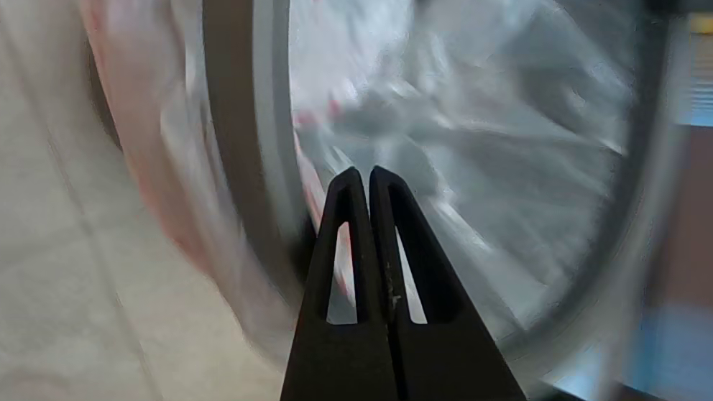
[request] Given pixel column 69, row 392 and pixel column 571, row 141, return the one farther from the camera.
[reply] Pixel column 69, row 392
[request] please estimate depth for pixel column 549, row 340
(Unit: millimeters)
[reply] ~214 millimetres
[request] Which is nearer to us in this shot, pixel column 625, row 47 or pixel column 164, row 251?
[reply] Pixel column 625, row 47
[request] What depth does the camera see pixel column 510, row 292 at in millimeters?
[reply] ~234 millimetres
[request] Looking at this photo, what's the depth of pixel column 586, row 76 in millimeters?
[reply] ~260 millimetres
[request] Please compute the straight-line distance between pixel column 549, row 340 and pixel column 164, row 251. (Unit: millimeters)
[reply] ~291 millimetres
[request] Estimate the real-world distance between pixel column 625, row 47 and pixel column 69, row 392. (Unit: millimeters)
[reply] ~438 millimetres
